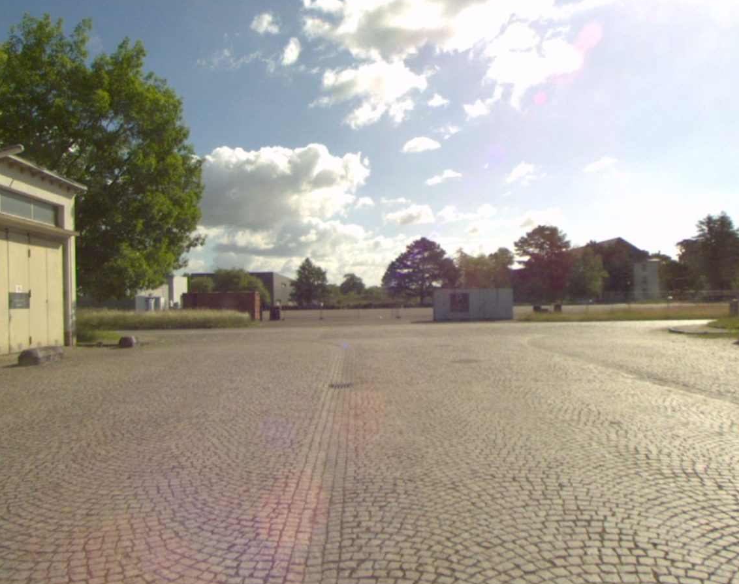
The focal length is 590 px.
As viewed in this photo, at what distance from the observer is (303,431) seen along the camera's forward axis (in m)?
7.88

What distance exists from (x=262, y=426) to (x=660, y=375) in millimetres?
9140

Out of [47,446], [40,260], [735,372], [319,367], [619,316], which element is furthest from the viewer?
[619,316]

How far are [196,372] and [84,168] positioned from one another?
1918 centimetres

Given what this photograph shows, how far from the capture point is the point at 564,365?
15445 millimetres

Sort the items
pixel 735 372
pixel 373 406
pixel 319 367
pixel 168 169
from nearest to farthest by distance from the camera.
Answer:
pixel 373 406, pixel 735 372, pixel 319 367, pixel 168 169

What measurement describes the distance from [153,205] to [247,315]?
2117 centimetres

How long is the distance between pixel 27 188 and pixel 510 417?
53.6 ft

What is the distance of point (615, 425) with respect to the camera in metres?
7.70

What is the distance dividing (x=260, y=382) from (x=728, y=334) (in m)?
20.6

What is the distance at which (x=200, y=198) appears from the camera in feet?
96.7

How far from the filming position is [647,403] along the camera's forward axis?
9.56 meters

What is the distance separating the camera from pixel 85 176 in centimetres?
2545

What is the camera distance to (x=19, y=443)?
712cm

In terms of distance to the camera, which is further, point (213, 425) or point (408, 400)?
point (408, 400)

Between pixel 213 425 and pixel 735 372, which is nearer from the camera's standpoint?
pixel 213 425

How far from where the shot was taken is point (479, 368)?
1403cm

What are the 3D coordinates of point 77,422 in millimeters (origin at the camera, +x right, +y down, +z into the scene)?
(-4043, 1820, 8269)

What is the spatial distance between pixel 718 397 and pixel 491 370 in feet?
15.8

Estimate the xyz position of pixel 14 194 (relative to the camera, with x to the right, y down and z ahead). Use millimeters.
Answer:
(-10267, -2794, 17478)

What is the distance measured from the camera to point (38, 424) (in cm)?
821

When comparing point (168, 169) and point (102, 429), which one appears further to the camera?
point (168, 169)

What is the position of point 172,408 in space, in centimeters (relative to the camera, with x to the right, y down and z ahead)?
(-310, 186, 944)
